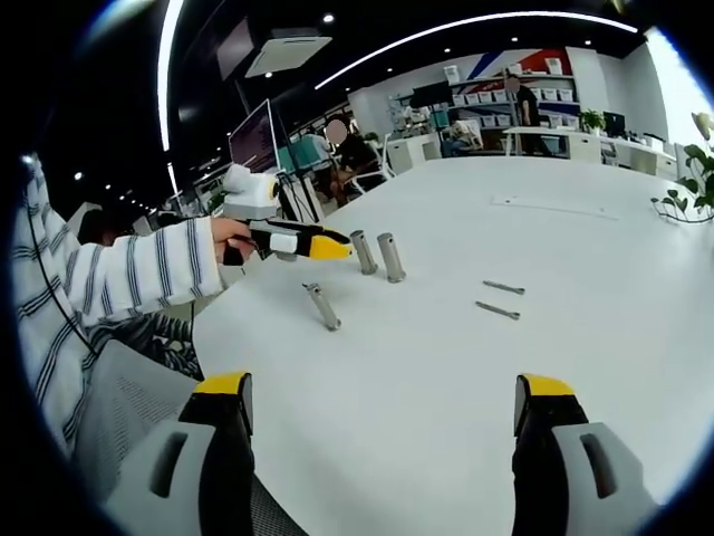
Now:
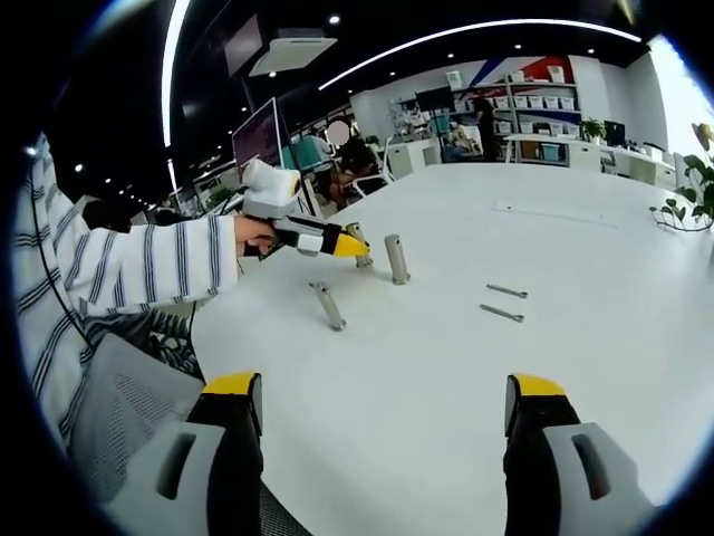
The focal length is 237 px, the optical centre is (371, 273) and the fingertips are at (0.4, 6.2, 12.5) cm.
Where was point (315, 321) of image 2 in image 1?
[310, 321]
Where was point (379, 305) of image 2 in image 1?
[375, 304]
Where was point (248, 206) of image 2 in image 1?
[228, 208]
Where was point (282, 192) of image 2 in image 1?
[260, 195]
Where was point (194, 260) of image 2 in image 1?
[175, 263]
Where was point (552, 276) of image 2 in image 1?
[551, 270]
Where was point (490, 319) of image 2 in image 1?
[486, 317]
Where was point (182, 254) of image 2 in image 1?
[163, 258]
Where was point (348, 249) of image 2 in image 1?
[325, 250]
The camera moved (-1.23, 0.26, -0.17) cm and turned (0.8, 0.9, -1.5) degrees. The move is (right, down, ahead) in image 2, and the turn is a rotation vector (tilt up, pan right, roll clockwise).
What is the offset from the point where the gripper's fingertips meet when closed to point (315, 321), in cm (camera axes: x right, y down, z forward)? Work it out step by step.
Same point in image 1: (310, 321)
Lens distortion: small
Without the rotation = (310, 321) rotated by (-0.8, -0.9, 1.5) degrees = (305, 323)
Parallax in x = 305 - 315 = -10 px
Pixels from centre = 305 - 371 = -66 px
Depth = (focal length * move right - pixels from centre * move ahead) / parallax = (237 * (-1.23) - (-66) * (-0.17)) / (-10) = (-291.51 - 11.22) / (-10) = -302.73 / (-10) = 30.3 cm
Right of the camera ≈ -7.4 cm
Down from the camera ≈ 6.3 cm
From the fingertips = (right, down, depth) - fingertips = (-7.4, 6.3, 30.3) - (0.4, 6.2, 12.5) = (-7.8, 0.1, 17.8) cm
Between the fingers? no
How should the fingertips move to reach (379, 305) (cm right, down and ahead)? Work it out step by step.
Same point in image 1: (375, 304)
Lens distortion: small
Without the rotation = (375, 304) rotated by (-0.8, -0.9, 1.5) degrees = (370, 307)
Parallax in x = 370 - 379 = -9 px, too small to triangulate
Estimated depth ≈ 29.5 cm
Right of the camera = (x - centre x) * depth / focal length = (379 - 371) * 29.5 / 237 = 1.0 cm
Down from the camera = (y - centre y) * depth / focal length = (305 - 273) * 29.5 / 237 = 4.0 cm
From the fingertips = (right, down, depth) - fingertips = (1.0, 4.0, 29.5) - (0.4, 6.2, 12.5) = (0.6, -2.2, 17.0) cm
Between the fingers? no
